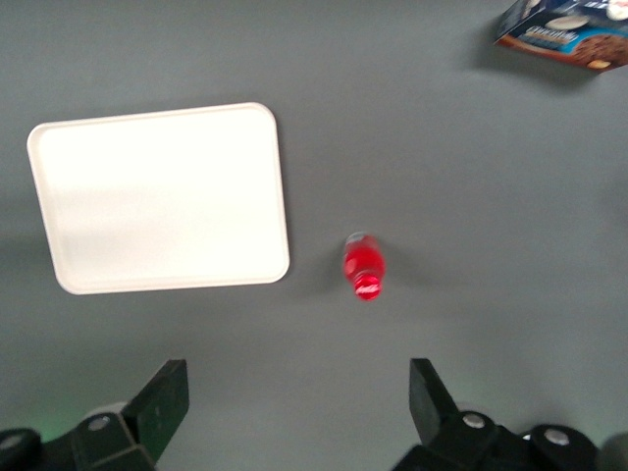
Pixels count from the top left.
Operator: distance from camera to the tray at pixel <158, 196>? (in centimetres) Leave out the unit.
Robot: 55.1
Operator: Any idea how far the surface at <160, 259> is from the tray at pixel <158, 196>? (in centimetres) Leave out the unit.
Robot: 9.6
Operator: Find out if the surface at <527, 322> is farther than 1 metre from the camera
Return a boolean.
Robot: false
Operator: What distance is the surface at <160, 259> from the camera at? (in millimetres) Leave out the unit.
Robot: 573
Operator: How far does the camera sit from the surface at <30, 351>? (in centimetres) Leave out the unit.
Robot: 61.8
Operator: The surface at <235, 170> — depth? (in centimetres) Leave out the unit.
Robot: 53.6
